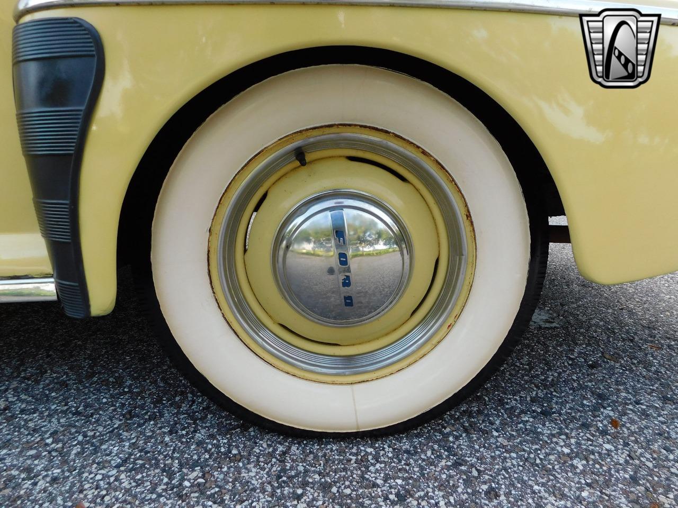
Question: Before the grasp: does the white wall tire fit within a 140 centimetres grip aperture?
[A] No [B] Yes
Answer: B

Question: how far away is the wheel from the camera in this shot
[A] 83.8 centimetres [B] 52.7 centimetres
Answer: A

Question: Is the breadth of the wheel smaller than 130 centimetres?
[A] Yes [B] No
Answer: A

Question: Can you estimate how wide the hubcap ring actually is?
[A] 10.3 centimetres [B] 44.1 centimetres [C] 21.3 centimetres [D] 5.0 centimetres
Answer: B

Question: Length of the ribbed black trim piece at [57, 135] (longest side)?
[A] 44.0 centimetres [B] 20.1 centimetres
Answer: A

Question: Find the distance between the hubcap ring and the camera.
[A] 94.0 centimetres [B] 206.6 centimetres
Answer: A

